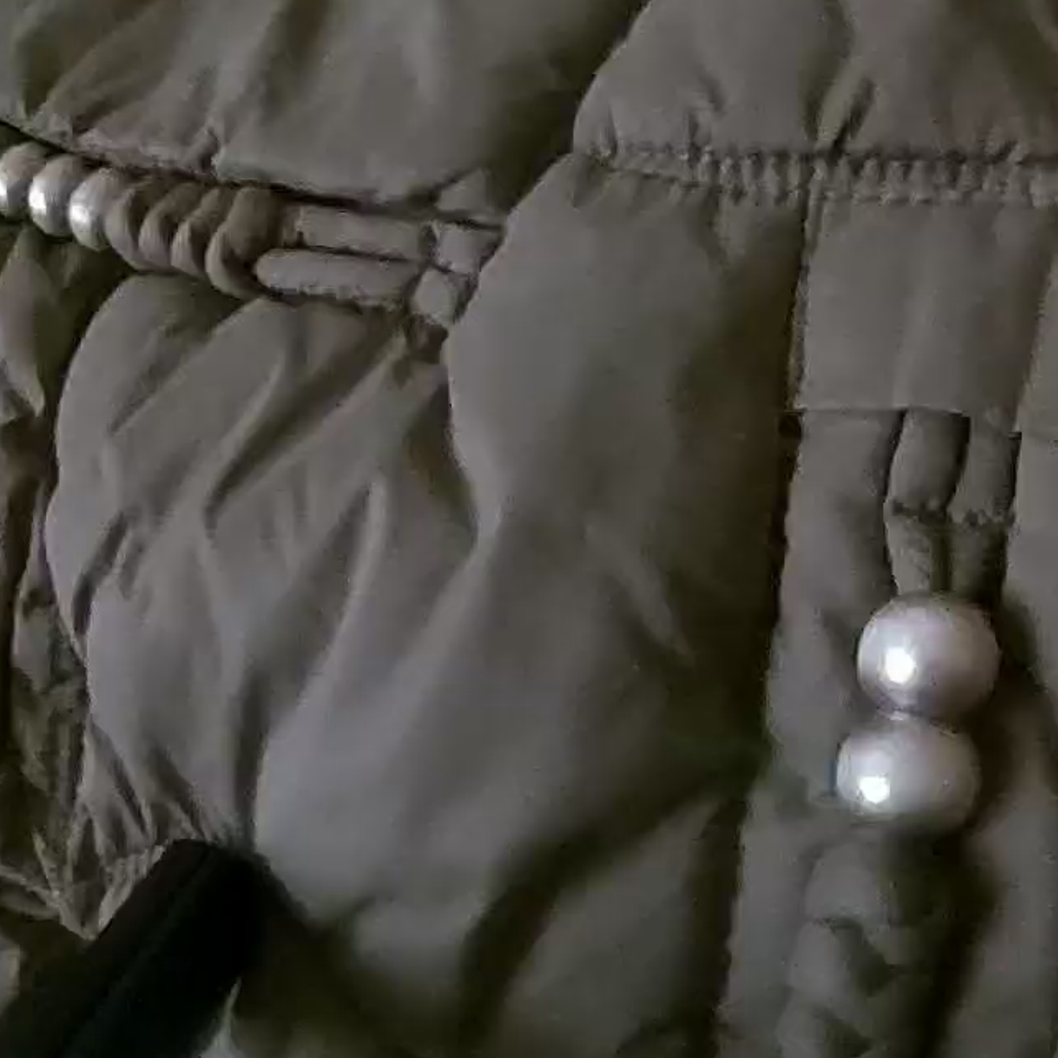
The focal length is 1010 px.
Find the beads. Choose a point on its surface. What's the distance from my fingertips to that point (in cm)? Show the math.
Where the fingertips would meet: pixel (664, 824), depth ≈ 12.9 cm
Beads: pixel (913, 717), depth ≈ 7.7 cm
Forward = object depth − fingertip depth = 7.7 − 12.9 = -5.2 cm
Right of the fingertips ≈ 1.9 cm
Down from the fingertips ≈ -2.3 cm
Straight-line distance = √(forward² + right² + down²) = √((-5.2)² + 1.9² + (-2.3)²) = 6.0 cm
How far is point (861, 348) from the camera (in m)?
0.085
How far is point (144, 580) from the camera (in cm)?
9.5
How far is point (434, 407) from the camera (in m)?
0.092
